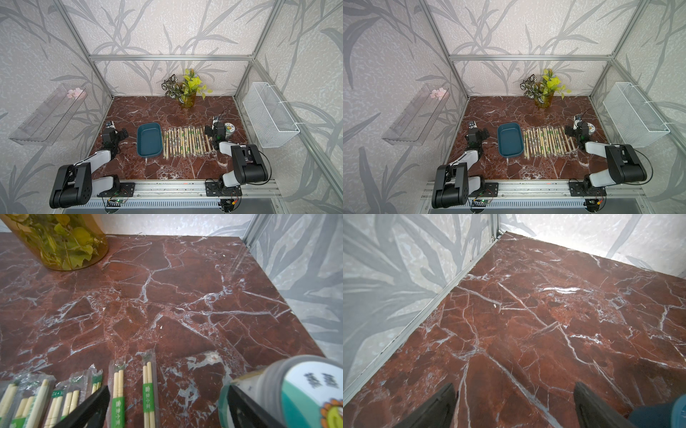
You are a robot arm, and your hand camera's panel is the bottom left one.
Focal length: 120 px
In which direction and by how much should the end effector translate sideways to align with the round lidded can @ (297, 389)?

3.2 in right, approximately.

